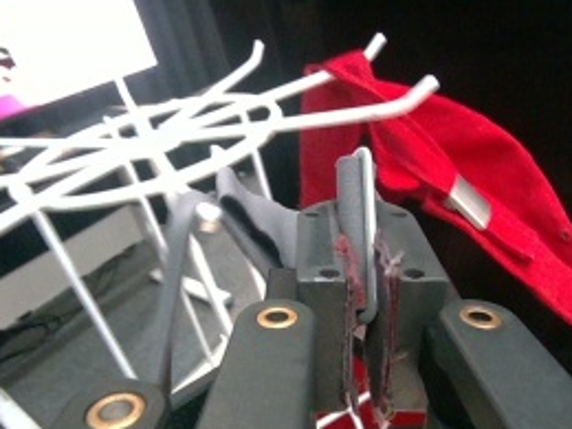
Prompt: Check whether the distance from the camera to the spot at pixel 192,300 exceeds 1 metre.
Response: yes

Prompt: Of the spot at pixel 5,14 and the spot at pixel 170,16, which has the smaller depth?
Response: spot at pixel 5,14

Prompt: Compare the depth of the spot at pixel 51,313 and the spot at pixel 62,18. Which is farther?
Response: spot at pixel 51,313

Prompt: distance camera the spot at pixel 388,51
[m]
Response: 1.43

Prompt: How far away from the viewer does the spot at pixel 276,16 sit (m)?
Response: 1.53

